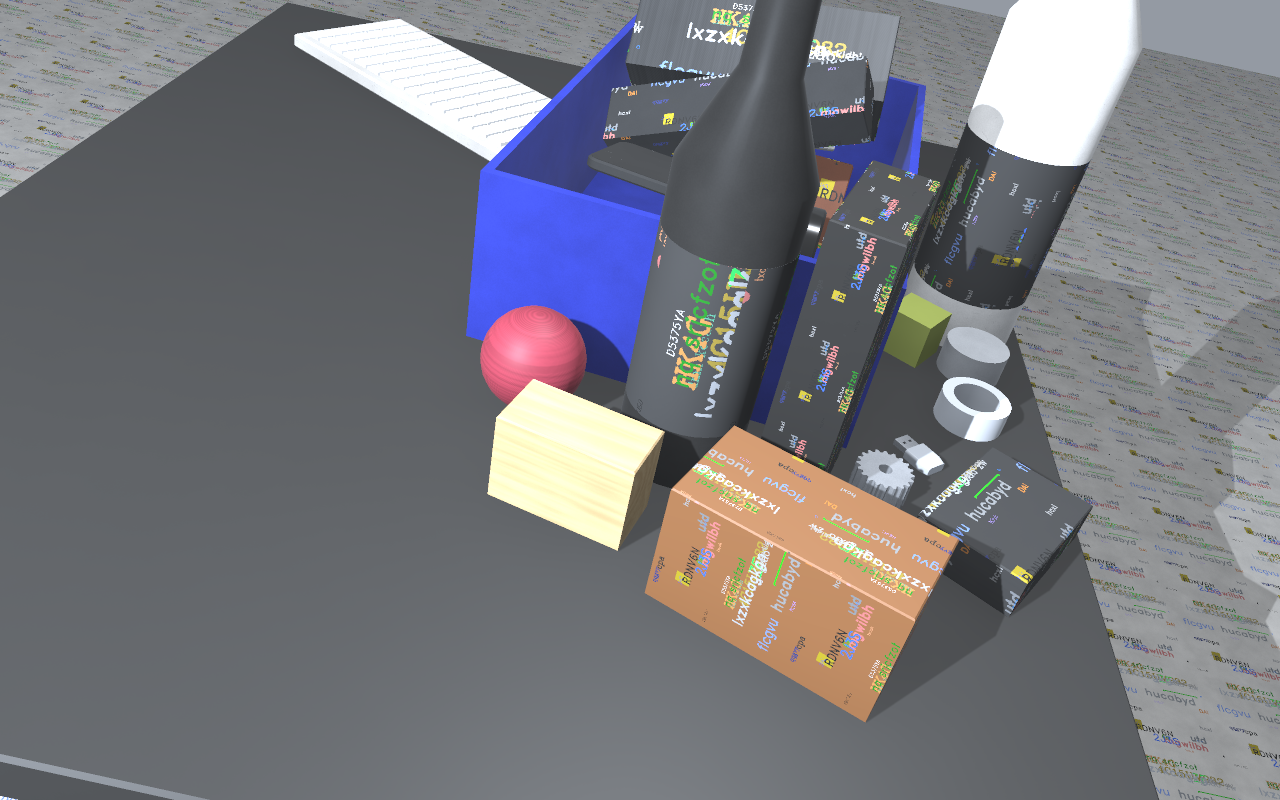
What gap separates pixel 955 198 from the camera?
0.743 metres

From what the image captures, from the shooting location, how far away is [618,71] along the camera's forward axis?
2.903 ft

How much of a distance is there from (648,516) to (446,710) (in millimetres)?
169

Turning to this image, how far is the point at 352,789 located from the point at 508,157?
0.384m

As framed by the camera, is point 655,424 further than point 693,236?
Yes

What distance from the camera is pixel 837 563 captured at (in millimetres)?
473

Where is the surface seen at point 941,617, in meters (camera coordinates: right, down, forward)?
(0.163, 0.117, 0.562)

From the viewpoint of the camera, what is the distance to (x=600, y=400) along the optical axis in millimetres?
663

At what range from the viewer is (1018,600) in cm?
56.3

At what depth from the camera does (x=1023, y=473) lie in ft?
2.069

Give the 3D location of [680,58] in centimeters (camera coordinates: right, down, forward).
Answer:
(3.1, -26.3, 80.2)

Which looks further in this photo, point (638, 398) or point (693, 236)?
point (638, 398)

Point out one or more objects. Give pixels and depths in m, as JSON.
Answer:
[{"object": "gear", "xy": [883, 477], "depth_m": 0.619}]

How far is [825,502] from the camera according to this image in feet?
1.658

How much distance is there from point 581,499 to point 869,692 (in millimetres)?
173

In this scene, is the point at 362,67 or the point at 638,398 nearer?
the point at 638,398

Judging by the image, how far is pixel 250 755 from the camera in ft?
1.410

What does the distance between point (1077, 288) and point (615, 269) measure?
236.1 cm
